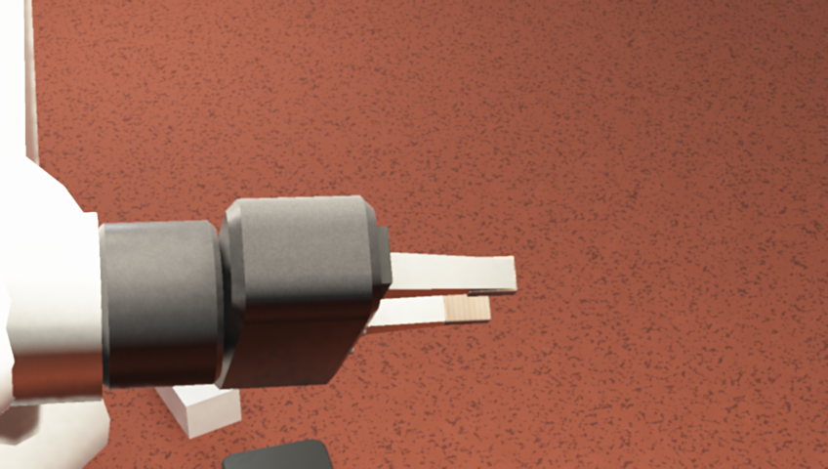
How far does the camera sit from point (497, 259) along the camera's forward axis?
71.7 centimetres

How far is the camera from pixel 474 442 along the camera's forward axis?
1.213 meters

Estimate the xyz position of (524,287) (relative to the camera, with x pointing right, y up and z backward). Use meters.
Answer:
(0.091, -0.044, -1.366)

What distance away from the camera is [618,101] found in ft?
5.287

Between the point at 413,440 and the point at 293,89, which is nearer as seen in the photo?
the point at 413,440

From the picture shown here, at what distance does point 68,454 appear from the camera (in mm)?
1019

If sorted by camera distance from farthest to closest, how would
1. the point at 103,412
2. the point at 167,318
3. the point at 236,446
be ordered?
the point at 236,446, the point at 103,412, the point at 167,318

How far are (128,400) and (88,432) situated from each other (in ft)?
0.722

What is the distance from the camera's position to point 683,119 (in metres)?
1.583

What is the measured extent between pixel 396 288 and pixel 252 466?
51.8 centimetres

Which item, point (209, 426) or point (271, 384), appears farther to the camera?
point (209, 426)

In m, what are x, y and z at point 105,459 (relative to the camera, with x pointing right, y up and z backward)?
(-0.223, -0.163, -1.198)

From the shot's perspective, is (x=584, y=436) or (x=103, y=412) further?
(x=584, y=436)

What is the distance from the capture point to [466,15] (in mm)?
1758

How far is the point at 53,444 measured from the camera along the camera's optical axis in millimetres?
1007

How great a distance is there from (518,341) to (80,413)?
40.6 cm

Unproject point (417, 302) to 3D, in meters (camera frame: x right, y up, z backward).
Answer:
(0.002, -0.031, -0.760)

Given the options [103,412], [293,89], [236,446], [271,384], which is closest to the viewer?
[271,384]

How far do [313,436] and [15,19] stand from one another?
567 millimetres

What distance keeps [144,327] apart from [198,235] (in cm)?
4.6

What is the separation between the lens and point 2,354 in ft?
2.172

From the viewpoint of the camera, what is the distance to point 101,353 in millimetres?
674

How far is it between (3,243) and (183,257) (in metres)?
0.073
